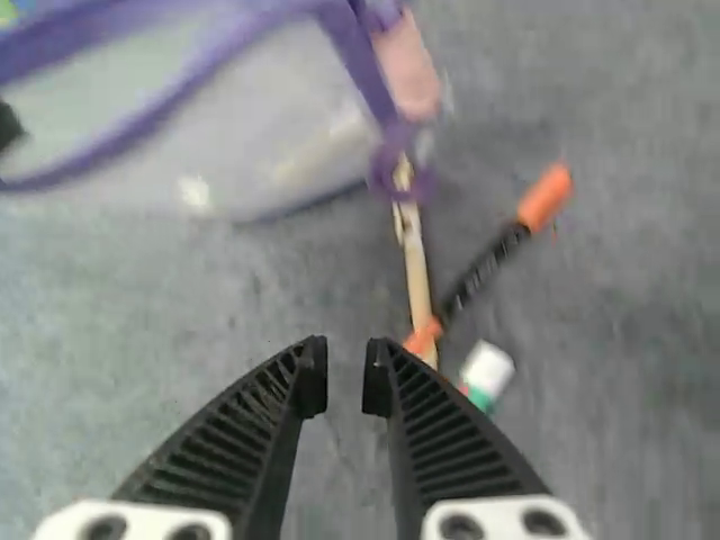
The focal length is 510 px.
Find the distance between the grey worktop at <147, 326> and the camera. I need it in cm.
Answer:
34.4
Camera-to-pencil at <415, 253> range in cm?
Answer:
29.9
At what distance from the camera does the spot at <248, 385> appear in cm?
Answer:
10.8
